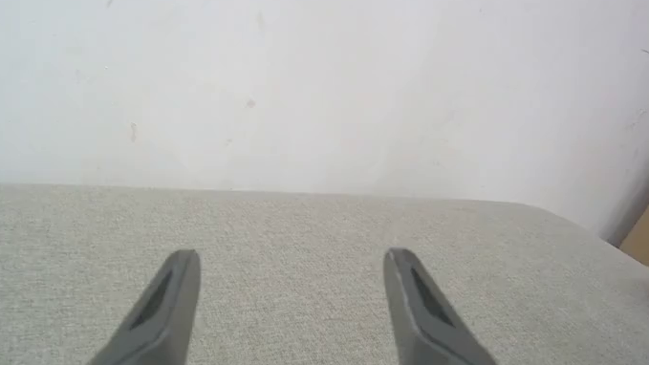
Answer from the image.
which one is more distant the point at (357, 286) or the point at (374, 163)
the point at (374, 163)
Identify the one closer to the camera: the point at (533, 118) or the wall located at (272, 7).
the wall located at (272, 7)
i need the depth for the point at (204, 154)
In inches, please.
21.5 inches
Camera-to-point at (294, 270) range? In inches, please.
11.9 inches
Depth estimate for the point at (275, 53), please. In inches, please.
20.8 inches
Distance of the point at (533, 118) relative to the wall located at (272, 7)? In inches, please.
18.4 inches
